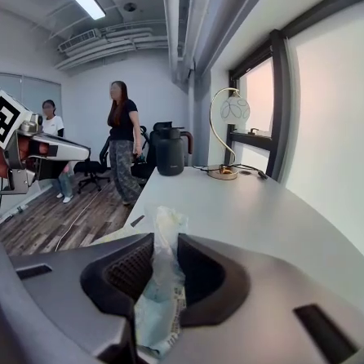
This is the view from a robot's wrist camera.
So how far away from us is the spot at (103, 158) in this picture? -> It's roughly 203.5 cm from the lens.
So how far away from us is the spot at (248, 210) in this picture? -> It's roughly 34.8 cm from the lens.
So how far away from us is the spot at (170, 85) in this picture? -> It's roughly 214.4 cm from the lens.
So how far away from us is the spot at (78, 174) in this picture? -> It's roughly 250.6 cm from the lens.
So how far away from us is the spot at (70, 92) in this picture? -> It's roughly 192.3 cm from the lens.
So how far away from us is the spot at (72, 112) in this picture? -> It's roughly 215.4 cm from the lens.
